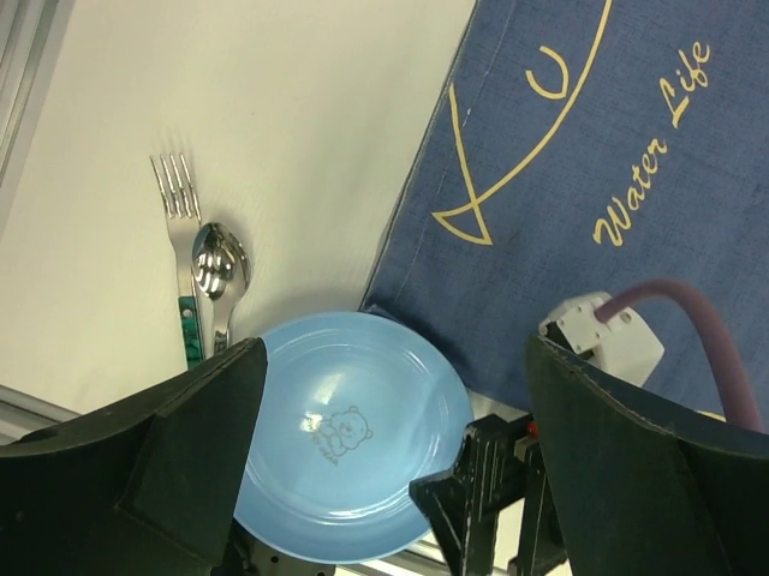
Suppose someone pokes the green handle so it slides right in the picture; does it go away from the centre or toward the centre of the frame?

Toward the centre.

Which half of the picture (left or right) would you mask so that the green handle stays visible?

Right.

